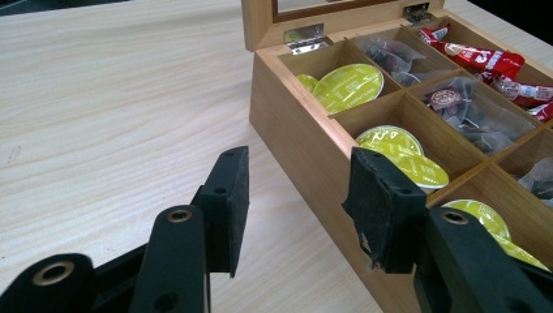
how wide the small hinge at (x=305, y=39) is, in cm? Return JSON.
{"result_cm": 1.9}
